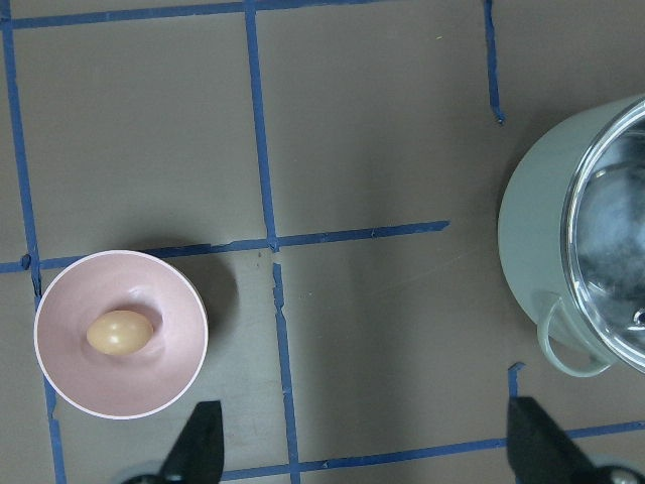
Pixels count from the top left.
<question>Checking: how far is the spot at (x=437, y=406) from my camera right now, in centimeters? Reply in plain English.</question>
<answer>It's roughly 49.2 cm from the lens.</answer>
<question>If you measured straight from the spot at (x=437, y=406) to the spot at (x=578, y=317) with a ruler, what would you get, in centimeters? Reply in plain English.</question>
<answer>Around 19.2 cm.</answer>
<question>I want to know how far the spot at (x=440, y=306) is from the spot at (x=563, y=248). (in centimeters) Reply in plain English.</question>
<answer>Looks like 15.7 cm.</answer>
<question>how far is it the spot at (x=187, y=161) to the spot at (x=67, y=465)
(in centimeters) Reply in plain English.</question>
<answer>The distance is about 33.4 cm.</answer>
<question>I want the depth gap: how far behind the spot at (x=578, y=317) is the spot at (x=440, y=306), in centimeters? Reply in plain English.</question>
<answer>Just about 12.6 cm.</answer>
